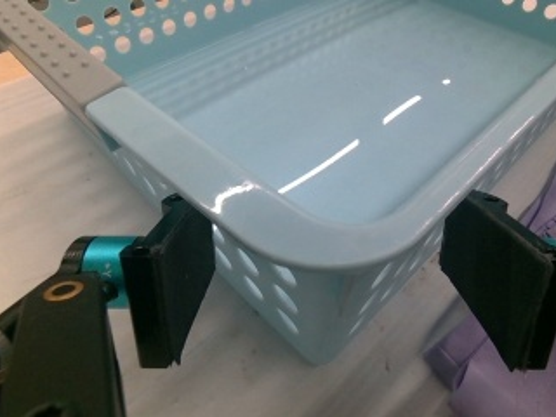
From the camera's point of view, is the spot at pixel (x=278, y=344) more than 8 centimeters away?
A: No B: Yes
B
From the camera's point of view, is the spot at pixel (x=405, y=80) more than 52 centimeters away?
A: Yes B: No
B
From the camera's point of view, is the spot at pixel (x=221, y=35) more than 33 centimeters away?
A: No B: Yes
A
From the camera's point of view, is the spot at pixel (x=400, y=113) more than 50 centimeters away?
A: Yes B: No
B
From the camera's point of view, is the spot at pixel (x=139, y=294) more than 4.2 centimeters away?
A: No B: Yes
B
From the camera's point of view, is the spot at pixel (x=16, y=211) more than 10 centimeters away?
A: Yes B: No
A
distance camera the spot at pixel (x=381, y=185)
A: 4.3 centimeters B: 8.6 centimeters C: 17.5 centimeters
C
